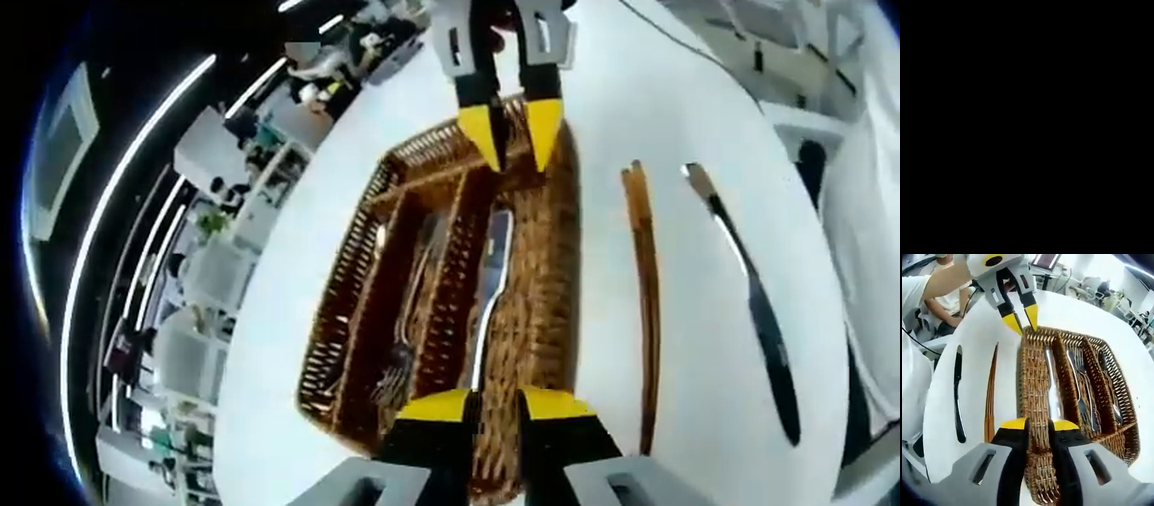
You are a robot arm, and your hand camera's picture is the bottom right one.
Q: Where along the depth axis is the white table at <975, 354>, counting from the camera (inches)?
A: 9.3 inches.
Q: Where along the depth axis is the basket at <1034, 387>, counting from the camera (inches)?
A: 8.4 inches.
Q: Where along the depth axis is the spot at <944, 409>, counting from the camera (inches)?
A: 6.7 inches.
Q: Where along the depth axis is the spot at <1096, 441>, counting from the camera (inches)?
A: 5.4 inches.
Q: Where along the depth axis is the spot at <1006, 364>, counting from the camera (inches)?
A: 9.3 inches.
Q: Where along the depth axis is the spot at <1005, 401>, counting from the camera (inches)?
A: 7.8 inches.
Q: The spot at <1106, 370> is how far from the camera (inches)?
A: 10.0 inches.
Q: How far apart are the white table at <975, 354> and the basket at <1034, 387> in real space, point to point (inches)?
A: 6.2 inches.
